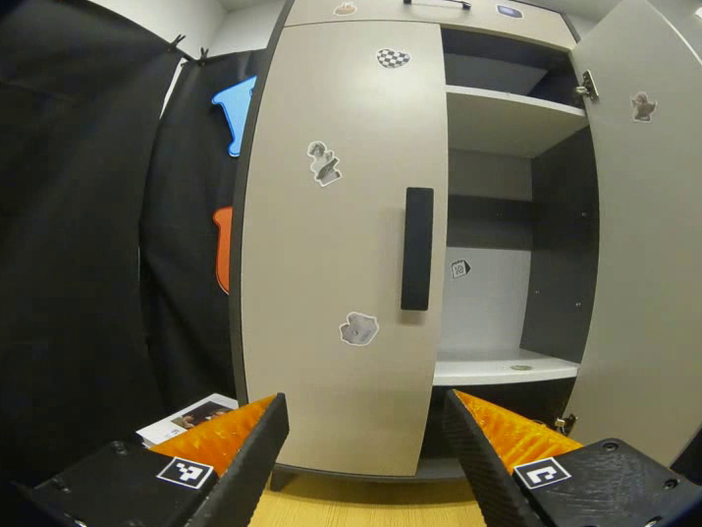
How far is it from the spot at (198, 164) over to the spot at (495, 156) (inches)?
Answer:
Around 31.3in
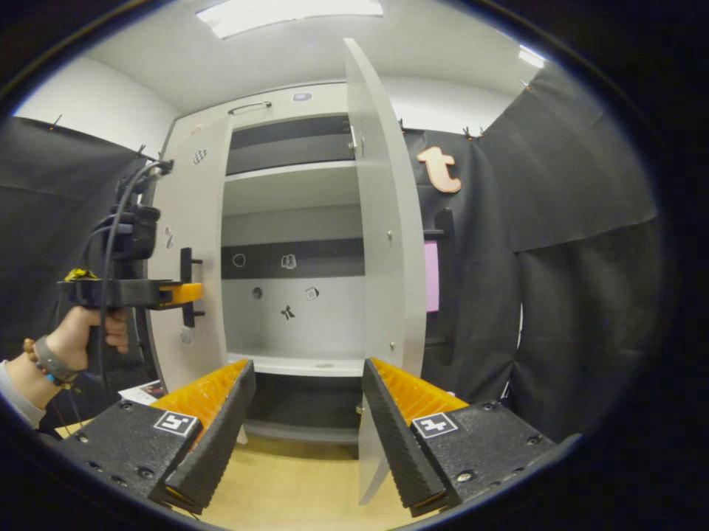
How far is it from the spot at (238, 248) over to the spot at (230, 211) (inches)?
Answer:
Around 5.6in
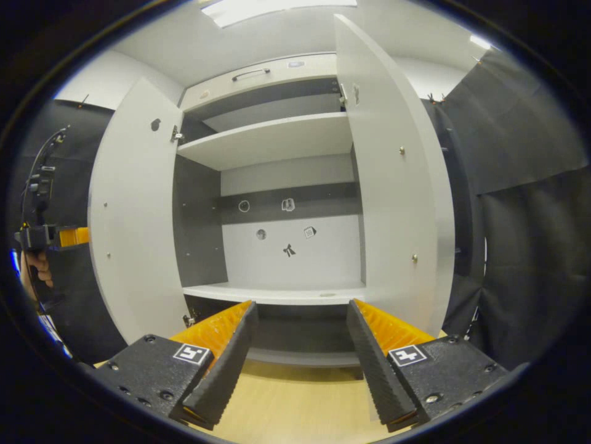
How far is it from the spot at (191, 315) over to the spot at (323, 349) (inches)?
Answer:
Around 15.8in
